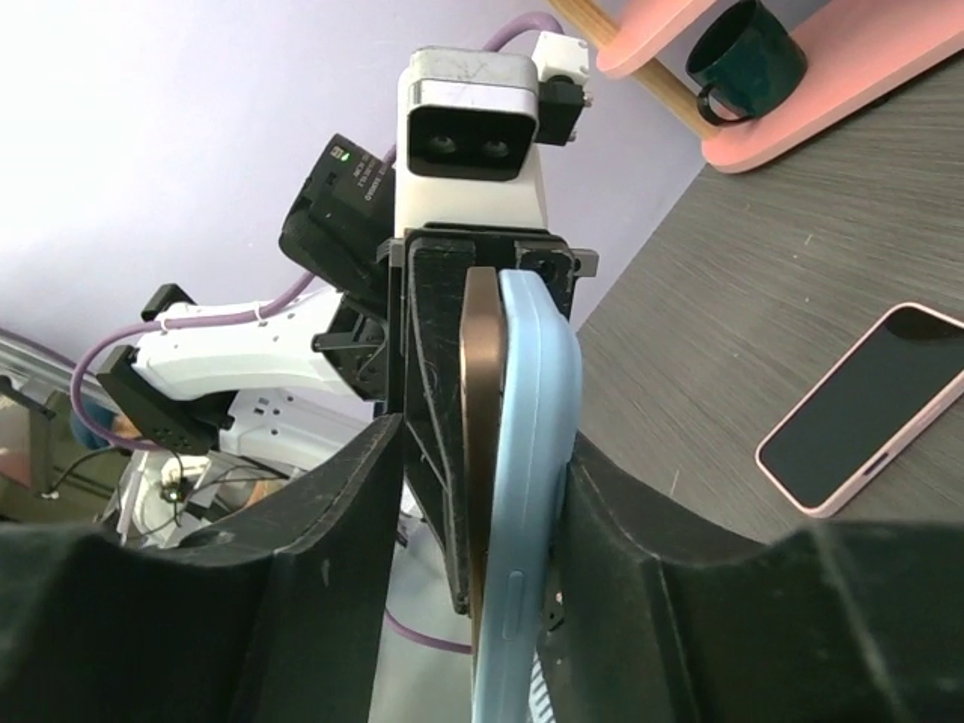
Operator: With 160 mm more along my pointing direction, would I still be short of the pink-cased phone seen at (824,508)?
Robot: Nope.
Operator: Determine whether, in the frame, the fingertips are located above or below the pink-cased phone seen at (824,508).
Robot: The fingertips appear above the pink-cased phone seen at (824,508) in the frame.
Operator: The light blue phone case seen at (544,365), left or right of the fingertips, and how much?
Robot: It's 0.014 m right.
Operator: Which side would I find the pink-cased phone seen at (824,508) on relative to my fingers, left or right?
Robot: right
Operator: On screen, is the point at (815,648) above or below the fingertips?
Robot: The point at (815,648) appears below the fingertips in the picture.
